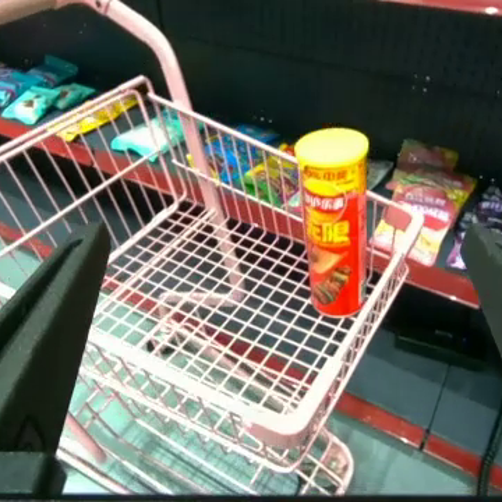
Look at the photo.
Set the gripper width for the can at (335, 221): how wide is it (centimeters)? roughly 6.0 cm
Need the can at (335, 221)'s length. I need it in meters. roughly 0.211 m
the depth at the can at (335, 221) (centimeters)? roughly 45.2 cm
